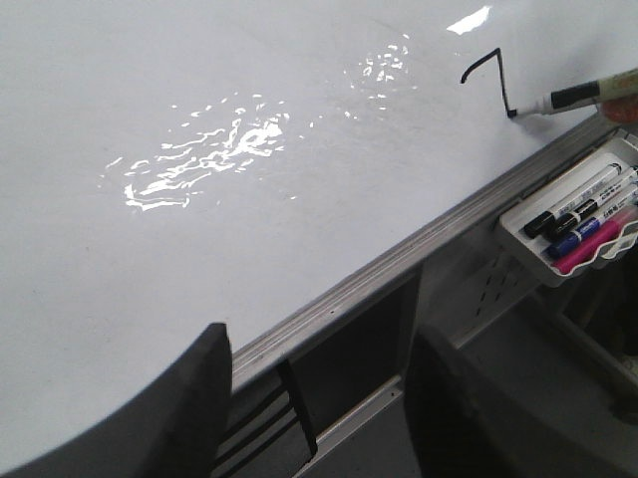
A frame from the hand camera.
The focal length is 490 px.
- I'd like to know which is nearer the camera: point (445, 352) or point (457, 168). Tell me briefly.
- That's point (445, 352).
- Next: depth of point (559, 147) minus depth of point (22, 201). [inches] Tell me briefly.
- Around 5.6 inches deeper.
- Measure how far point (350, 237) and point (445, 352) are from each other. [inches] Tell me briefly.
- Close to 8.2 inches.
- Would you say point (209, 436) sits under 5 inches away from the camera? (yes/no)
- yes
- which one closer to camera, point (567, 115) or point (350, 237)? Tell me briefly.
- It looks like point (350, 237) is nearer.
